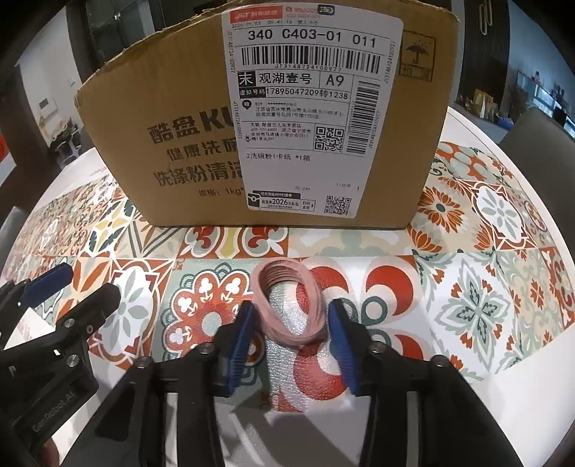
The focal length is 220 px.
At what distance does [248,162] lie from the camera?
0.117 metres

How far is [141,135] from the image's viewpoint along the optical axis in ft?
0.325

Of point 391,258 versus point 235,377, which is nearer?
point 235,377

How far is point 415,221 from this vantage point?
158 millimetres

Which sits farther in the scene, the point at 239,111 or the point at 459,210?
the point at 459,210

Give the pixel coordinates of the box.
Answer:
(171, 119)

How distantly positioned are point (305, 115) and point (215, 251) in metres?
0.115

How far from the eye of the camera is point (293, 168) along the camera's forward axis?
0.118 m

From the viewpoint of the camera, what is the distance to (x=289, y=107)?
0.087 metres

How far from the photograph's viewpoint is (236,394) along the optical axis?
0.334ft

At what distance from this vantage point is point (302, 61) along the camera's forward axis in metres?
0.067

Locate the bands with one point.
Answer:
[287,336]

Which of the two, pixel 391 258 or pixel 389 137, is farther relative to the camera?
pixel 391 258

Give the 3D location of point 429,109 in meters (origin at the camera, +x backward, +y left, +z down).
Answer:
(-0.075, -0.066, -0.066)

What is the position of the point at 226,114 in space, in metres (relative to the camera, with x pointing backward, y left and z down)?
(-0.092, 0.032, -0.066)

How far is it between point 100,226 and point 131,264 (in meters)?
0.117

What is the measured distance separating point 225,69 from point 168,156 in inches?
2.63

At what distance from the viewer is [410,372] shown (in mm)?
66

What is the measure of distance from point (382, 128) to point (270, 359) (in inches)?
5.32
